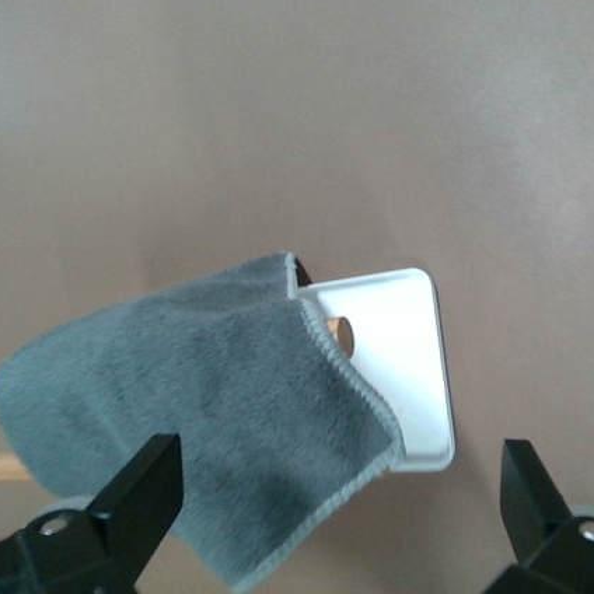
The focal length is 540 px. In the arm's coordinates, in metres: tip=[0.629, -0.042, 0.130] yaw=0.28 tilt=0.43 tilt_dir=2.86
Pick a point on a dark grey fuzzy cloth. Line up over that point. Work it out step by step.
Dark grey fuzzy cloth: at (219, 359)
Spot straight below the gripper: (356, 461)
Gap right in the picture ≈ -0.050 m
Gap up in the picture ≈ 0.033 m
Picture right, in the arm's axes = (cos(yaw), sin(yaw)) = (cos(0.28), sin(0.28)) = (0.961, 0.276)
Picture up, in the arm's axes = (-sin(yaw), cos(yaw)) = (-0.276, 0.961)
Move = gap right * picture right + gap up * picture up = -0.050 * (0.961, 0.276) + 0.033 * (-0.276, 0.961) = (-0.057, 0.018) m
New position = tip + move = (0.629, -0.042) + (-0.057, 0.018) = (0.572, -0.024) m
Distance to move = sqrt((-0.057)^2 + 0.018^2) = 0.060 m
Already lined up (within 0.02 m)? 0.060 >= 0.02, so no
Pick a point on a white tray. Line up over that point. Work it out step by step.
White tray: at (390, 307)
Spot straight below the gripper: (356, 461)
Gap right in the picture ≈ -0.031 m (as if seen from straight overhead; perspective puts the point's pixel right of the landing spot)
Gap up in the picture ≈ 0.056 m
Picture right, in the arm's axes = (cos(yaw), sin(yaw)) = (cos(0.28), sin(0.28)) = (0.961, 0.276)
Picture up, in the arm's axes = (-sin(yaw), cos(yaw)) = (-0.276, 0.961)
Move = gap right * picture right + gap up * picture up = -0.031 * (0.961, 0.276) + 0.056 * (-0.276, 0.961) = (-0.045, 0.045) m
New position = tip + move = (0.629, -0.042) + (-0.045, 0.045) = (0.584, 0.003) m
Distance to move = sqrt((-0.045)^2 + 0.045^2) = 0.064 m
Already lined up (within 0.02 m)? 0.064 >= 0.02, so no
